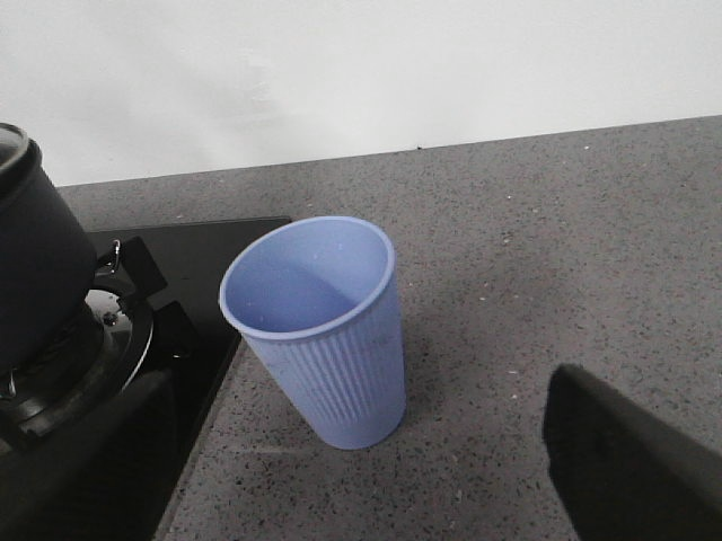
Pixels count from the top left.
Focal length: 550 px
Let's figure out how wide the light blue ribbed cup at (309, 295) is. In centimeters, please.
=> 7.1 cm.
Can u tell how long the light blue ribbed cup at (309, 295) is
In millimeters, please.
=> 113 mm.
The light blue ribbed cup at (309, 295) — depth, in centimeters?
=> 29.9 cm.
